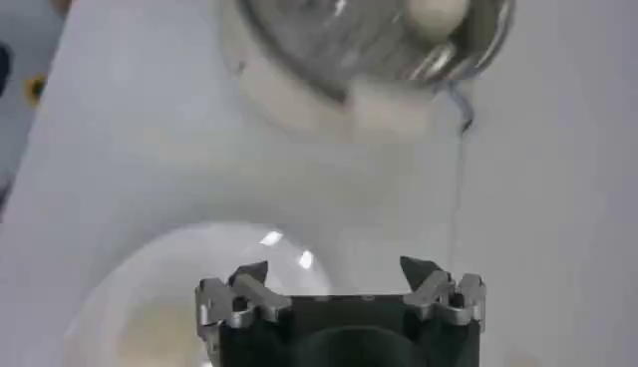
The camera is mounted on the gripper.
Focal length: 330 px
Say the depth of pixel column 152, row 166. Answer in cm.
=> Estimated at 39.3 centimetres.
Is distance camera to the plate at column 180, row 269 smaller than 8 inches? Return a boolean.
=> False
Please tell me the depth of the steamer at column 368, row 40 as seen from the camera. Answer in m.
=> 0.366 metres or so.
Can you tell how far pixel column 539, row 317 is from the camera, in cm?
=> The depth is 62.5 centimetres.
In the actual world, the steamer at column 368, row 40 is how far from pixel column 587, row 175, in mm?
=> Somewhere around 640 millimetres.
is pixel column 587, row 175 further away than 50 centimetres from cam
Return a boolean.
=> True
